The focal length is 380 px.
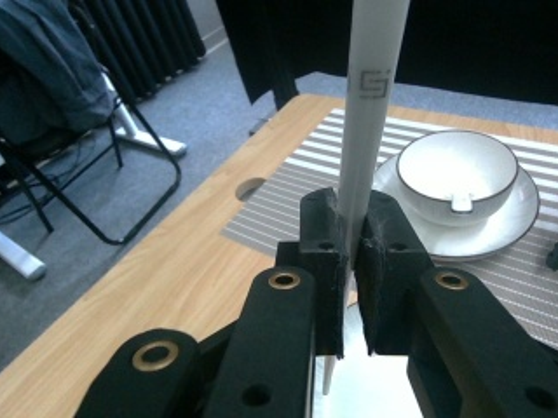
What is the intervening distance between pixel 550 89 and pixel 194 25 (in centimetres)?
202.7

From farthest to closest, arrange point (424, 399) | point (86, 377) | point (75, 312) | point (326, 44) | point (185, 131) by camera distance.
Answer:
point (185, 131) > point (326, 44) > point (75, 312) > point (86, 377) > point (424, 399)

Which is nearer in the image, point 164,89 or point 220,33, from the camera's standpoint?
point 164,89

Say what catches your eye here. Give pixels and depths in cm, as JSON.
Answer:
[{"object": "striped placemat", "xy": [551, 288], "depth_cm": 32.8}, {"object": "white chopstick", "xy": [365, 131], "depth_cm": 7.1}]

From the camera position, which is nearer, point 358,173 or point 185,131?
point 358,173

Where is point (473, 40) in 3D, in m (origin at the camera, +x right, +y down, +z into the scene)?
(0.642, -0.556, 1.194)

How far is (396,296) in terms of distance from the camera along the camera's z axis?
0.255 ft

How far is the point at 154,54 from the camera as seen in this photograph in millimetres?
2241

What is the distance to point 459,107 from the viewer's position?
59.23 inches

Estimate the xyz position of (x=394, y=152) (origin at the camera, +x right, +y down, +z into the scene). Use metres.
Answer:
(0.162, -0.079, 0.517)

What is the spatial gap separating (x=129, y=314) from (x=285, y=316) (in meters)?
0.418

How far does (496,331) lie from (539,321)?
33.0 cm

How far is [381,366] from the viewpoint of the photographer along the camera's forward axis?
310mm

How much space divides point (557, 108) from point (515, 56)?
381 mm

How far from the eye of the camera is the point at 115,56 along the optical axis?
208.5 cm

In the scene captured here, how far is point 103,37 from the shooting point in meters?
2.002

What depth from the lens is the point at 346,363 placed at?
1.042 ft

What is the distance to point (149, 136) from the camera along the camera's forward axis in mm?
1909
